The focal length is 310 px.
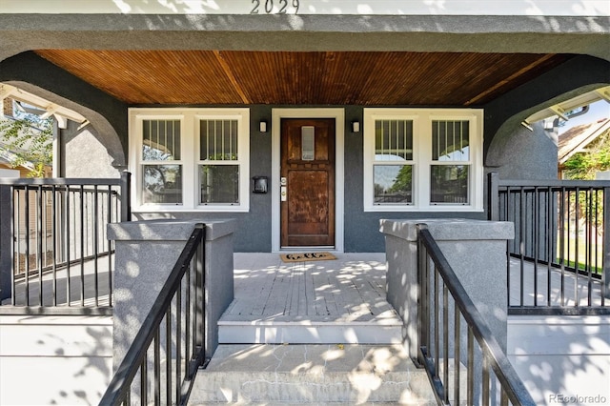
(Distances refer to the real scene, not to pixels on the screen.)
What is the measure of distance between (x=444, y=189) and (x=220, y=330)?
440 centimetres

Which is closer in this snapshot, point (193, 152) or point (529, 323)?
point (529, 323)

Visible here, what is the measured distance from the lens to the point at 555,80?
12.1ft

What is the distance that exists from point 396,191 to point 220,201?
9.88ft

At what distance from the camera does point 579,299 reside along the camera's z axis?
9.82 feet

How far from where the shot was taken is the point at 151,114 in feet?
16.8

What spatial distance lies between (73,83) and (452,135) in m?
5.67

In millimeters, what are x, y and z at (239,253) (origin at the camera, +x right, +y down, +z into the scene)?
(-1093, 854, 5125)

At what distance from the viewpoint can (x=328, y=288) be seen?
3.21 meters

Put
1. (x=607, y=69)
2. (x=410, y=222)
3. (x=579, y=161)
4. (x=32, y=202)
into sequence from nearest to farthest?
1. (x=410, y=222)
2. (x=607, y=69)
3. (x=32, y=202)
4. (x=579, y=161)

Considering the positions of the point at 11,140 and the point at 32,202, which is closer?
the point at 32,202

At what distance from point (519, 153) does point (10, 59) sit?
7.17m

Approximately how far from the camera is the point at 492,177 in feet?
8.43

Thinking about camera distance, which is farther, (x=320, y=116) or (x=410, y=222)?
(x=320, y=116)

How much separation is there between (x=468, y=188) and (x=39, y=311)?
584 cm

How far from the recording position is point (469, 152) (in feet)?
17.2

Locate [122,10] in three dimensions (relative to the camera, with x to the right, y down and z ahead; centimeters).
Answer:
(-144, -153, 242)

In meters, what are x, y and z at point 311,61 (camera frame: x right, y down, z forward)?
(0.07, -1.62, 3.51)

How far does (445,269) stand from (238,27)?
7.61 feet

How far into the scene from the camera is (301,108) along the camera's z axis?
5133 mm

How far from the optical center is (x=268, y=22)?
95.3 inches

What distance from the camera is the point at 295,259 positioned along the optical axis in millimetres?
4605

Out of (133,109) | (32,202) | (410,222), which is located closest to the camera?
(410,222)
